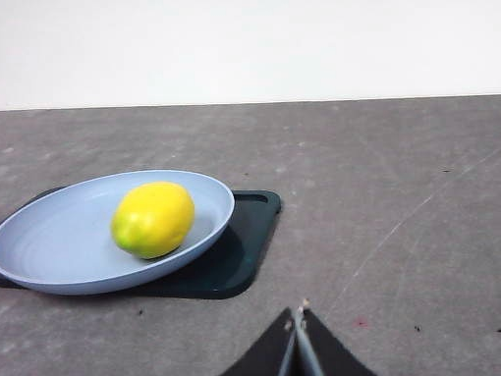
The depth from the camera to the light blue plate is 0.39 meters.
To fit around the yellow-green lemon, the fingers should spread 0.06 meters.
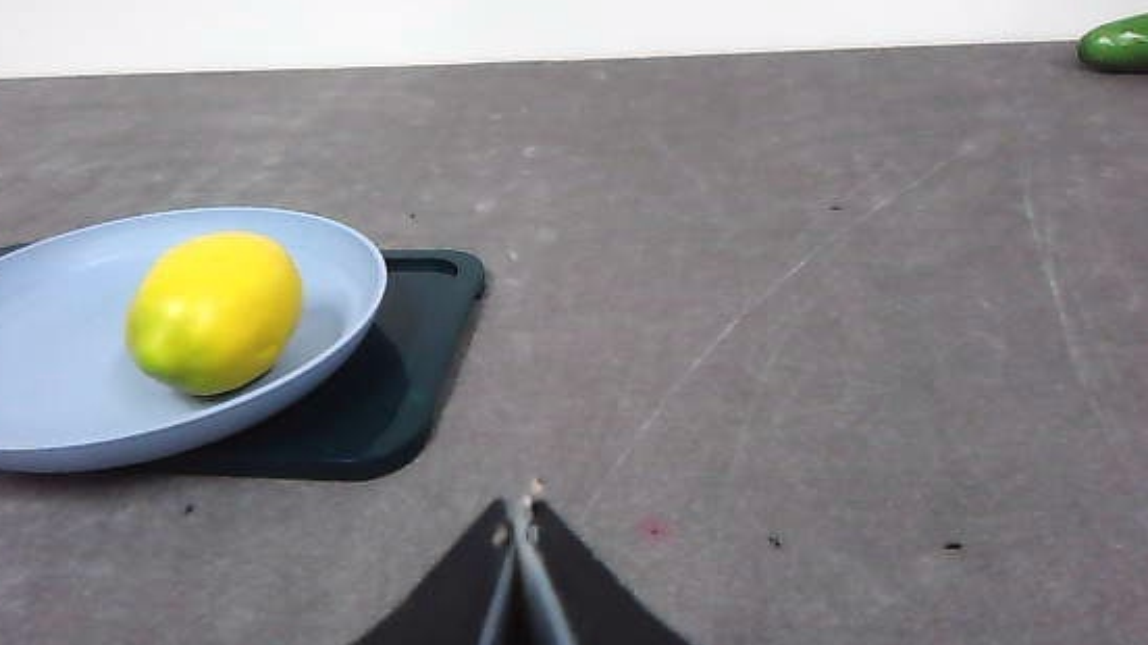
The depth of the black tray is 0.37 meters.
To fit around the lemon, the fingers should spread 0.06 meters.
